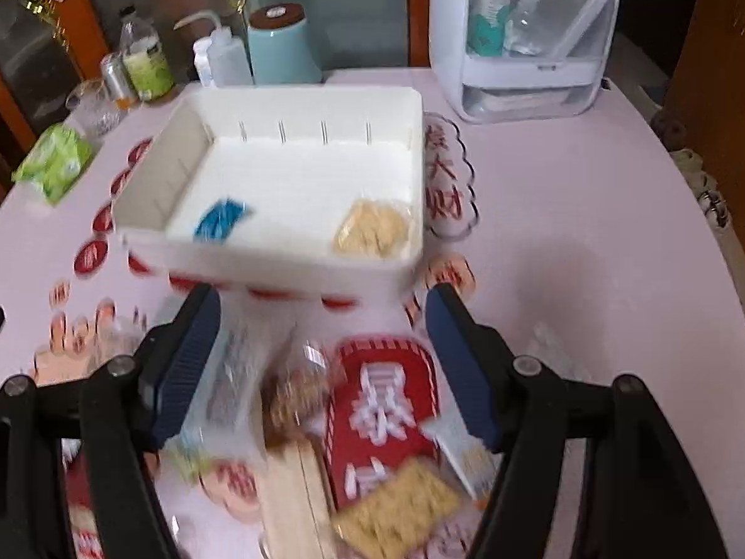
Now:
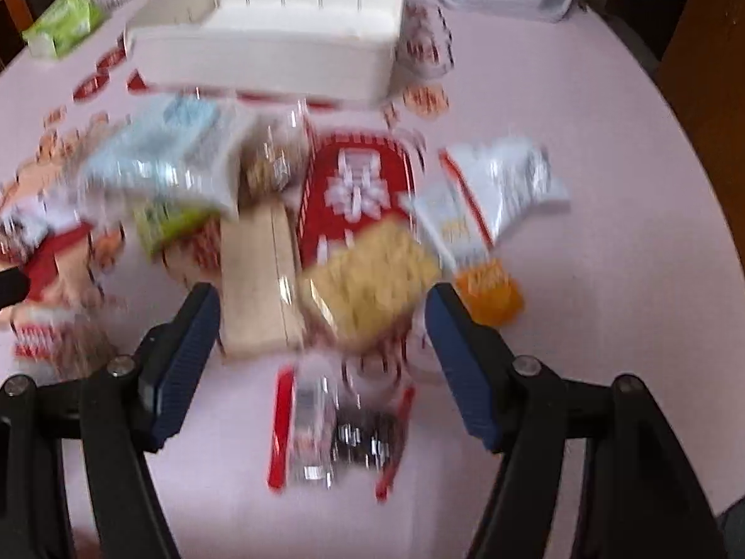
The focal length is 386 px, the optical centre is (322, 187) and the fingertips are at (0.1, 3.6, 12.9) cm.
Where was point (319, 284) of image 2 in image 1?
[350, 528]
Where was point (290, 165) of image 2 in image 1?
[311, 398]
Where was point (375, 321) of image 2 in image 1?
[400, 550]
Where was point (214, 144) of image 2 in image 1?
[233, 394]
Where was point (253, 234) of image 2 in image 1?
[284, 472]
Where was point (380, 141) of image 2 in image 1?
[404, 345]
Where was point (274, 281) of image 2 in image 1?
[308, 514]
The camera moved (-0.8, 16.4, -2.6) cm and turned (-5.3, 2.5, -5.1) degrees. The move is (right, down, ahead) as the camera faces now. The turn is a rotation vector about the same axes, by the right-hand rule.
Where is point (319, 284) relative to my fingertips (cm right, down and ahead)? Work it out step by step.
Same point in image 1: (350, 528)
Lens distortion: too large to triangulate
Depth by eye ≈ 23.9 cm
Right of the camera = (x - centre x) · depth / focal length = (319 - 322) · 23.9 / 386 = -0.2 cm
Down from the camera = (y - centre y) · depth / focal length = (284 - 187) · 23.9 / 386 = 6.0 cm
Offset = (right, down, depth) - fingertips = (-0.2, 6.0, 23.9) - (0.1, 3.6, 12.9) = (-0.3, 2.4, 11.0) cm
Between the fingers? no
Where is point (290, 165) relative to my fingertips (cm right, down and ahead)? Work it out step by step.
Same point in image 1: (311, 398)
Lens distortion: too large to triangulate
Depth by eye ≈ 31.2 cm
Right of the camera = (x - centre x) · depth / focal length = (290 - 322) · 31.2 / 386 = -2.6 cm
Down from the camera = (y - centre y) · depth / focal length = (165 - 187) · 31.2 / 386 = -1.8 cm
Offset = (right, down, depth) - fingertips = (-2.6, -1.8, 31.2) - (0.1, 3.6, 12.9) = (-2.7, -5.4, 18.3) cm
Between the fingers? no
